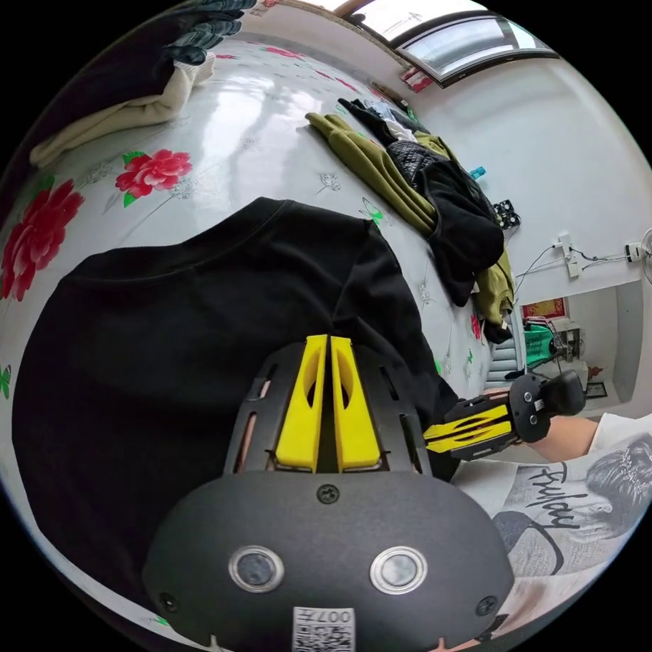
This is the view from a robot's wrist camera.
**Question:** I want to know how far the surface at column 256, row 226 is from the camera. (Unit: millimetres) Leave out the unit.
**Answer:** 195

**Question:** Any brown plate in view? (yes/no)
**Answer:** no

**Question:** Point to an olive green garment, then give the depth in millimetres.
**Answer:** column 373, row 168, 329 mm

